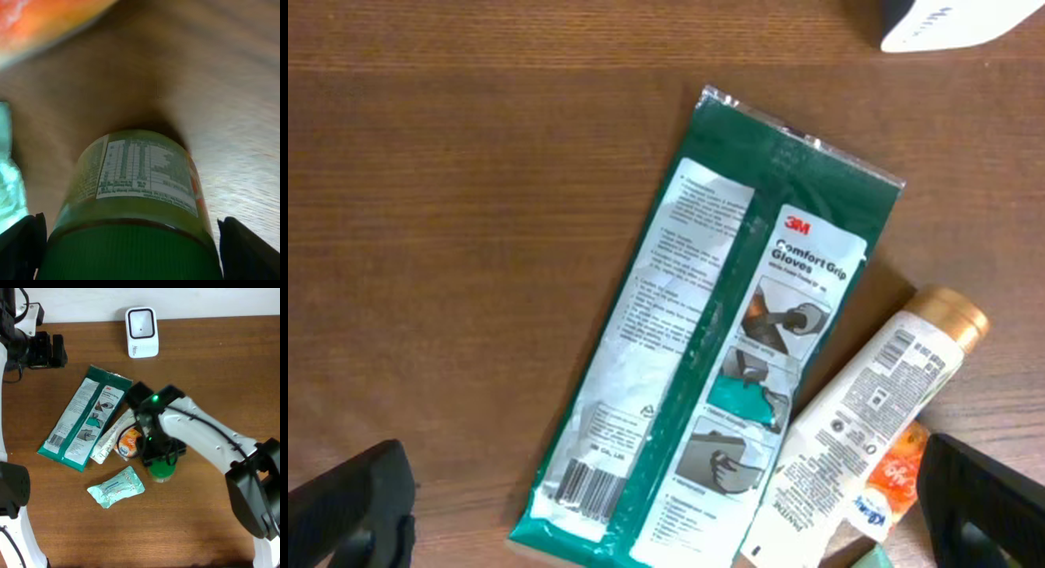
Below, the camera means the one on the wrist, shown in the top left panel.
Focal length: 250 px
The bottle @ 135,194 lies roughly 2.1 centimeters from the fingertips.
